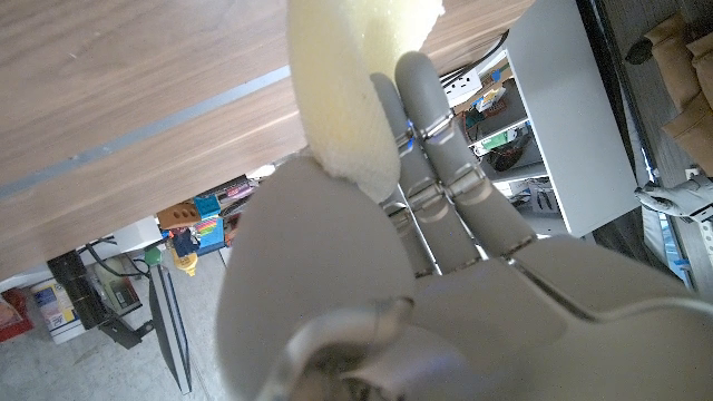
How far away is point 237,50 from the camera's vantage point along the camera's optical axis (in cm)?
19.4

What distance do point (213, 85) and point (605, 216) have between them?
1781mm

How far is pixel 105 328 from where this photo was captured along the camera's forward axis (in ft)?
2.44

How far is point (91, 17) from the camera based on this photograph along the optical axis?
130mm

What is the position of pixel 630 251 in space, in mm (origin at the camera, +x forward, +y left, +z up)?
(1506, -1661, -215)

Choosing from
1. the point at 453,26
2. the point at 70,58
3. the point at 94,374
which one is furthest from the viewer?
the point at 94,374

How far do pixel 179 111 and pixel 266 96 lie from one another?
0.08 m

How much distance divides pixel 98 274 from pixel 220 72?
3.663ft

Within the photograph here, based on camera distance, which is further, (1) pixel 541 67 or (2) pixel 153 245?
(1) pixel 541 67

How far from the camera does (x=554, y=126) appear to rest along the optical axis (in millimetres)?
1271

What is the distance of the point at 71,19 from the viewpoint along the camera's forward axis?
5.00 inches

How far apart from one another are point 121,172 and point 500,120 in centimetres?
217.7

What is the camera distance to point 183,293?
1.59m

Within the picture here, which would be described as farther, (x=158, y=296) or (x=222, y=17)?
(x=158, y=296)

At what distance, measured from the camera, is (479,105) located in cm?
164.3

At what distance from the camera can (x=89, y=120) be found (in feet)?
0.64

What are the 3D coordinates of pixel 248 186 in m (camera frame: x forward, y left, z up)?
(0.734, 0.323, 0.072)

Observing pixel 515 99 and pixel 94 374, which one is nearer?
pixel 94 374

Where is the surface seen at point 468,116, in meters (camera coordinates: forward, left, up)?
(2.098, -0.941, 0.753)

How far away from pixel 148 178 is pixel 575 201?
66.78 inches

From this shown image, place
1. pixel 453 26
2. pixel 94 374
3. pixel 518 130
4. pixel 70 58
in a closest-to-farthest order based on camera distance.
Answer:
pixel 70 58, pixel 453 26, pixel 94 374, pixel 518 130

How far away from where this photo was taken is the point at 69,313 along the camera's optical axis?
34.37 inches

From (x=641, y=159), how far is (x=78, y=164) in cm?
200.5
